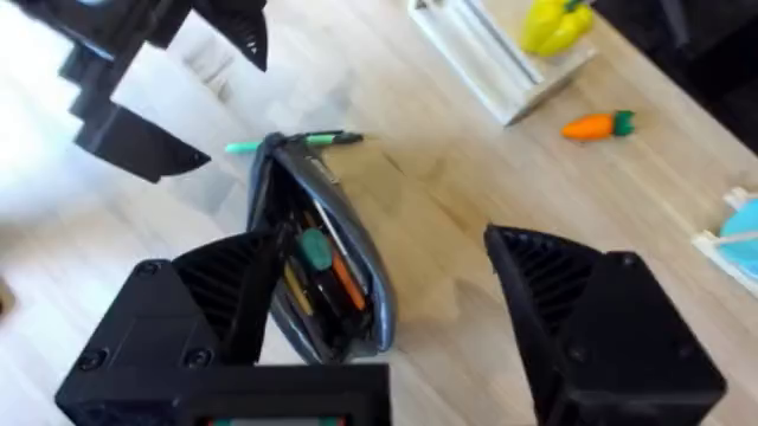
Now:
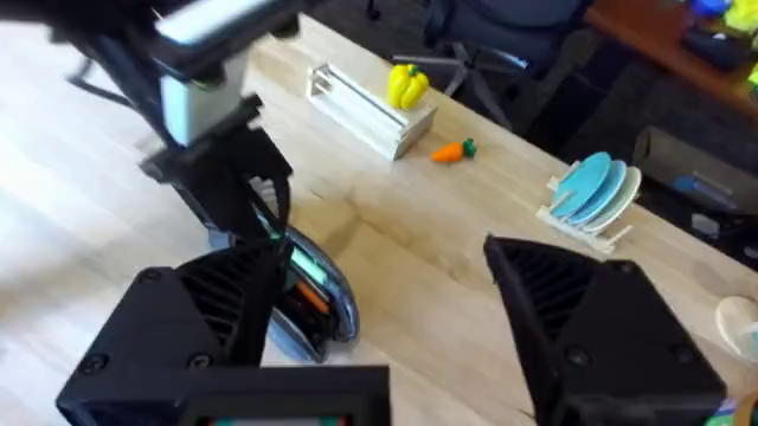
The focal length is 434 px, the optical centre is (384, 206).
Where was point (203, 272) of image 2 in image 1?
on the gripper
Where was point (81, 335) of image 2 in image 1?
[104, 295]
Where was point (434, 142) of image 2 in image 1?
[573, 105]
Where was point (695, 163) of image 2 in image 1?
out of view
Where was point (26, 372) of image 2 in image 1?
[49, 325]
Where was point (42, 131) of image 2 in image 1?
hidden
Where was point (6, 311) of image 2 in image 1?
[34, 252]
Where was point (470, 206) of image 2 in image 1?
[599, 212]
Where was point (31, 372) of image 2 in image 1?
[54, 326]
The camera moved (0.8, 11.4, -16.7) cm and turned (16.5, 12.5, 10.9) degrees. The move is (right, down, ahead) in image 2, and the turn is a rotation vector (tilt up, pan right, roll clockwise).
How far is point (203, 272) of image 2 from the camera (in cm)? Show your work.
In image 1: it moves with the camera, so can't triangulate
Estimated depth ≈ 14.7 cm
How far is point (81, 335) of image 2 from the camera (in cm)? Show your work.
In image 1: (104, 295)
Lens distortion: small
With the camera's turn undone = (104, 295) rotated by (-16.5, -12.5, -10.9) degrees = (-69, 559)
Disparity in y = 559 - 335 = 224 px
Pixels from centre = 559 - 206 = 353 px
Depth = (focal length * move down - pixels from centre * move ahead) / disparity = (434 * 11.4 - 353 * (-16.7)) / 224 = (4947.6 - (-5895.1)) / 224 = 10842.7 / 224 = 48.4 cm
